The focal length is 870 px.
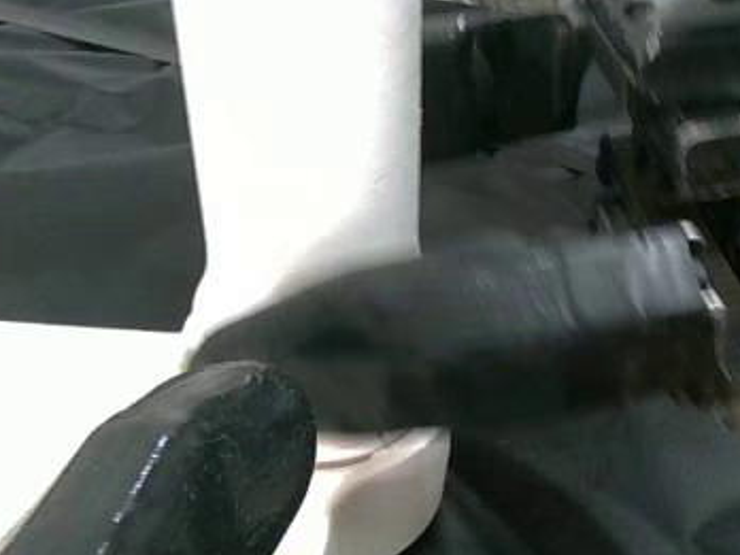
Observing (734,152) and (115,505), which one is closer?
(115,505)

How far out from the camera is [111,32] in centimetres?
37.6

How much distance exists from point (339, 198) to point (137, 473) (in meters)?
0.07

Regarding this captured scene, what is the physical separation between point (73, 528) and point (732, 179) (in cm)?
9.8

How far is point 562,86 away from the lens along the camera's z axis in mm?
163

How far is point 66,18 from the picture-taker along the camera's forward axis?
387 millimetres

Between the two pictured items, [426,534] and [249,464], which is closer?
[249,464]

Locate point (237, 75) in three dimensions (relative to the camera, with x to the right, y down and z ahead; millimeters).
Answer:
(-18, -28, 124)

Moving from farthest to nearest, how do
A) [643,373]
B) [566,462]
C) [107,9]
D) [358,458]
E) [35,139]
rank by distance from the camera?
[107,9] → [35,139] → [566,462] → [358,458] → [643,373]

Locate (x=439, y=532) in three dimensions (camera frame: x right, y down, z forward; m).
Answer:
(0.015, 0.054, 0.181)

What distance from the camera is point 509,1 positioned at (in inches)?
17.03

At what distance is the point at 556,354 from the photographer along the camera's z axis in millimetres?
105

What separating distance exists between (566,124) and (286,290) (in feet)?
0.23

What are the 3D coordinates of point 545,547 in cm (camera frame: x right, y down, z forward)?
(3.7, 5.7, 17.7)

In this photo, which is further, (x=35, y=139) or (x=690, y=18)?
(x=35, y=139)

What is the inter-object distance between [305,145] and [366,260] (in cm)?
2.0

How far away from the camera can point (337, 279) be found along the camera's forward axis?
4.62 inches

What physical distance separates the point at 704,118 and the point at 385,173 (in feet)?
0.15

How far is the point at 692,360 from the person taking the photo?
109 mm

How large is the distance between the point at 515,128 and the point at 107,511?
12.1cm

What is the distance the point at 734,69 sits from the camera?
11.8 centimetres

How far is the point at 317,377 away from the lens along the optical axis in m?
0.12

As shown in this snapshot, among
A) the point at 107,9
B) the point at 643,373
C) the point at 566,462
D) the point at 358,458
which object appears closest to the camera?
the point at 643,373
